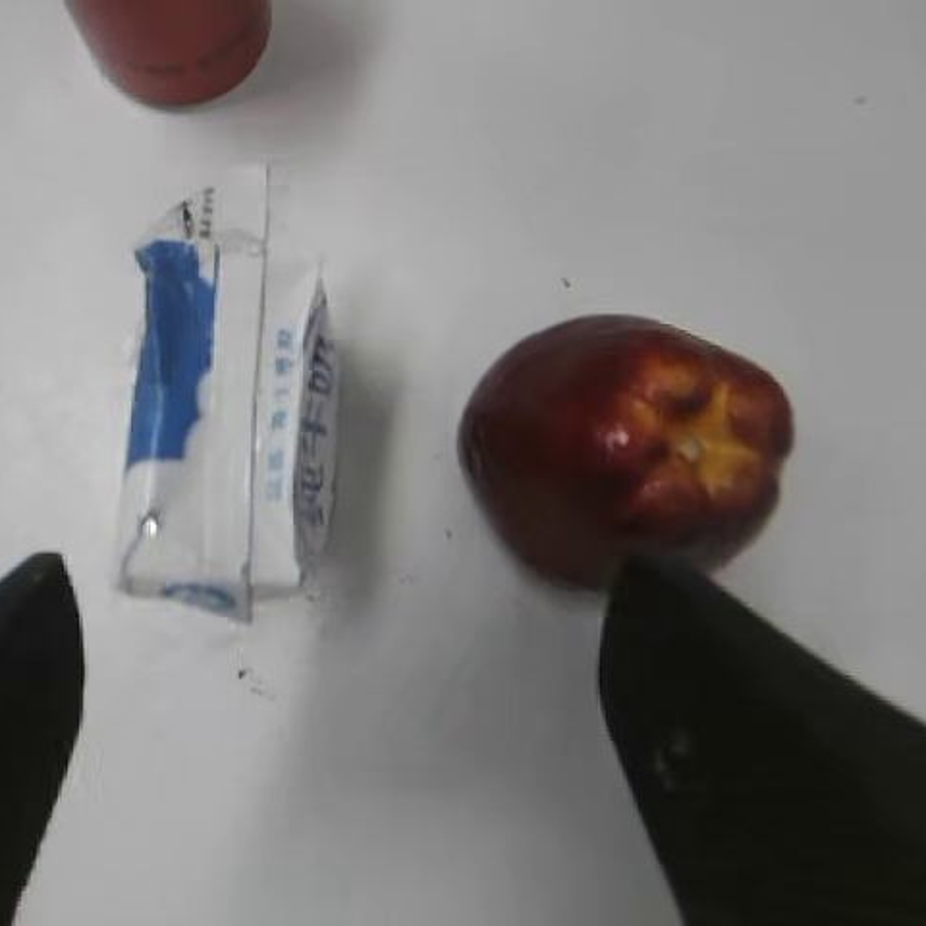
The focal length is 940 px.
Q1. Where in the image can you see the milk?
A1. column 228, row 442

